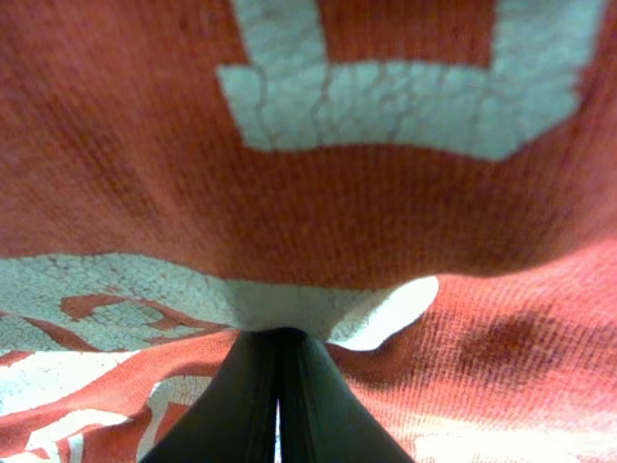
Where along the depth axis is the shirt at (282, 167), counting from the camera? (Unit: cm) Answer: Approximately 6.5 centimetres.
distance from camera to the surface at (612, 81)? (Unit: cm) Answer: 5.5 centimetres from the camera.
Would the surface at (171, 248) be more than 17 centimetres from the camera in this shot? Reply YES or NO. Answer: NO
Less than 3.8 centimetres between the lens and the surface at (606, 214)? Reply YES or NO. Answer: NO
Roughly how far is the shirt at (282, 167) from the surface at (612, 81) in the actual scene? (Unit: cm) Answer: That's roughly 4.4 centimetres.
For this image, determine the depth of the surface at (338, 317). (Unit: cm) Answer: The depth is 8.7 centimetres.
